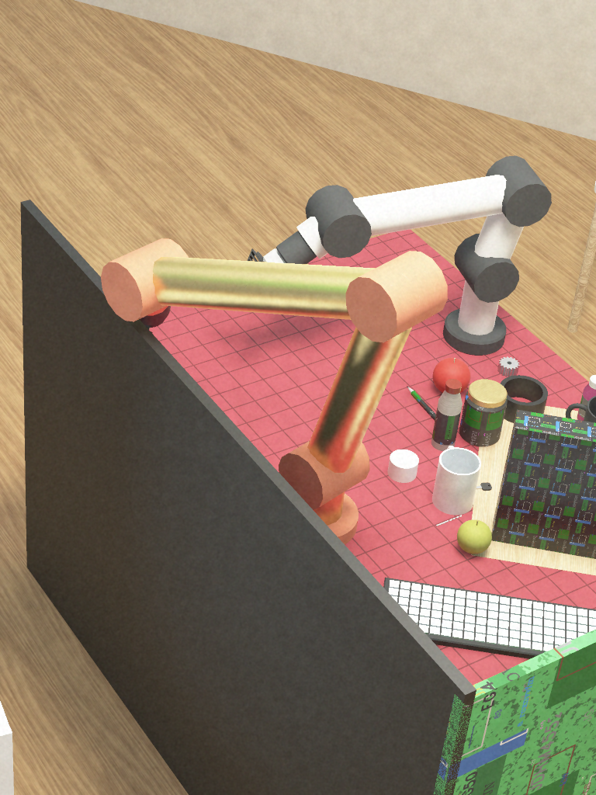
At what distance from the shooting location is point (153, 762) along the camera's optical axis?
134.37 inches

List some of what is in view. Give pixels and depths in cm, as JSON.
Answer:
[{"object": "pen", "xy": [422, 403], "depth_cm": 333.6}]

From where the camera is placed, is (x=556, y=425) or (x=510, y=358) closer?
(x=556, y=425)

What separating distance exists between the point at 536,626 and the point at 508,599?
7.2cm

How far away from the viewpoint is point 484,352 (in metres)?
3.48

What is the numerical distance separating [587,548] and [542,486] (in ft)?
0.52

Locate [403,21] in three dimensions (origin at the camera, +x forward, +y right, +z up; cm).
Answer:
(556.9, 34.2, 122.3)

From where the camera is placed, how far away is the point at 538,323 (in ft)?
15.47

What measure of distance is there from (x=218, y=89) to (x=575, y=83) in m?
1.15

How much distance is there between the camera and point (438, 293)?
264.2 centimetres

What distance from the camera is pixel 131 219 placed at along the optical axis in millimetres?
4947

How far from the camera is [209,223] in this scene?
4.97 m

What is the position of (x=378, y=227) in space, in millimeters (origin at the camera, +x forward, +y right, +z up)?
(3238, 152, 321)

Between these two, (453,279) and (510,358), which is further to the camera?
(453,279)

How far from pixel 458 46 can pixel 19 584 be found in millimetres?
2616

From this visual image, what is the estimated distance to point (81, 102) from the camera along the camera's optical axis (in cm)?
545.4

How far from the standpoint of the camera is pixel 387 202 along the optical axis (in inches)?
127.43

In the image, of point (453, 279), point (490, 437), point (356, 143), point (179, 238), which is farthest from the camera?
point (356, 143)
